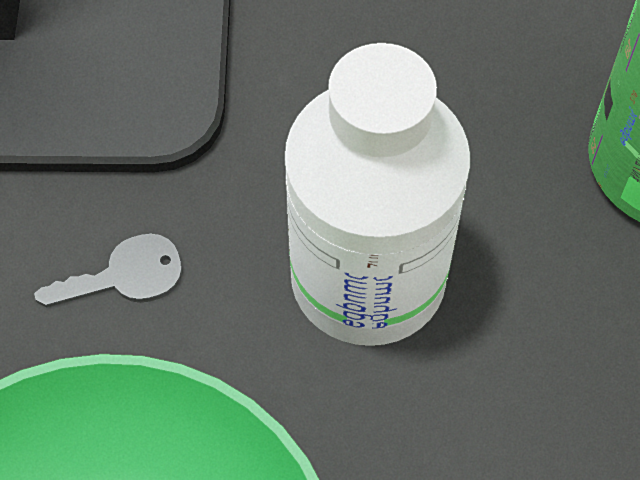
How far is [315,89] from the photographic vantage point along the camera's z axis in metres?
0.502

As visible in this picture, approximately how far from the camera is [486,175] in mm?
484

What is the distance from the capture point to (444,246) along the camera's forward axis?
407 mm

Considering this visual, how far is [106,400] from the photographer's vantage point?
411 mm

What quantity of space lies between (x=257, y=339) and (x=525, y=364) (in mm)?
94

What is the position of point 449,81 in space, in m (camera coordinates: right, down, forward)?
(0.051, -0.062, 0.504)

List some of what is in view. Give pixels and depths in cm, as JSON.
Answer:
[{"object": "key", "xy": [124, 274], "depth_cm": 46.1}]

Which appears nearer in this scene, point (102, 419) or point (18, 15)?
point (102, 419)

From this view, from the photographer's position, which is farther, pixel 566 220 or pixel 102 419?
pixel 566 220

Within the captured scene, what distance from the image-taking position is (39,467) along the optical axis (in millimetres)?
416

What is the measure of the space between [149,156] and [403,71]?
0.473ft

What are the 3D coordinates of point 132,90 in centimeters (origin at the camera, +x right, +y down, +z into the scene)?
(-7.1, -5.7, 49.0)

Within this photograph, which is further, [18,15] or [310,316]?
[18,15]

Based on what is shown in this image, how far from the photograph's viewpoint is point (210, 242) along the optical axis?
47.1 centimetres

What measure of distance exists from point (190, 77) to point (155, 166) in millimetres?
39

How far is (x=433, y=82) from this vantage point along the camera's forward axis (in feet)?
1.184

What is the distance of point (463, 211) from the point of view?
0.477 meters

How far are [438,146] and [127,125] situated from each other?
15.2 centimetres
